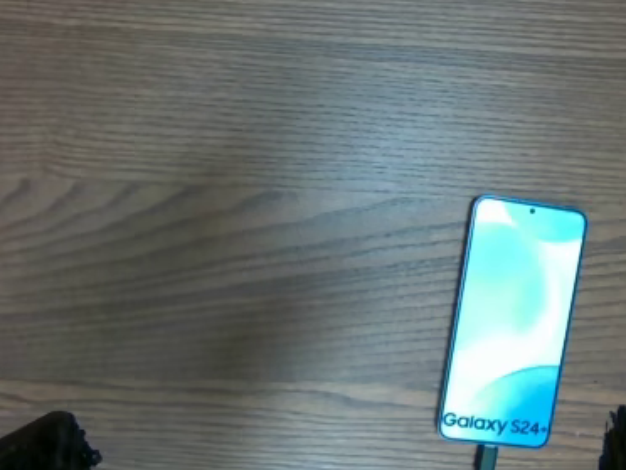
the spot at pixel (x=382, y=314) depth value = 34.4cm.
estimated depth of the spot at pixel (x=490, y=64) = 33.6cm.
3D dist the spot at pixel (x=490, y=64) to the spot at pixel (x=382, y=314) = 17.0cm.
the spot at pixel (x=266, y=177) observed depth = 33.7cm.
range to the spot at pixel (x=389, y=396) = 34.8cm.
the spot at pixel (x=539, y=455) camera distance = 35.4cm.
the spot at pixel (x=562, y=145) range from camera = 34.0cm.
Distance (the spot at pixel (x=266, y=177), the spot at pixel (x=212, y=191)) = 3.3cm.
